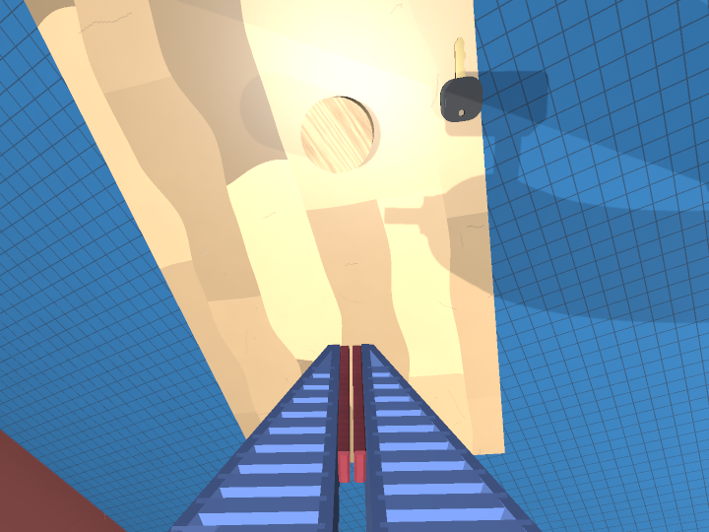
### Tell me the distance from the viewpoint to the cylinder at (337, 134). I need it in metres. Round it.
It's 0.23 metres away.

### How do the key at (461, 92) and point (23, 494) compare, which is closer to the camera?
The key at (461, 92) sits closer.

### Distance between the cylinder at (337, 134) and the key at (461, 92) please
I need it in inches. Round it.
Looks like 3 inches.

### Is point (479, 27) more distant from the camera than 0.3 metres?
No.

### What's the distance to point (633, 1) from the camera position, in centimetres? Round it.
I'd estimate 21 centimetres.

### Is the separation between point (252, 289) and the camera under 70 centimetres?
Yes.

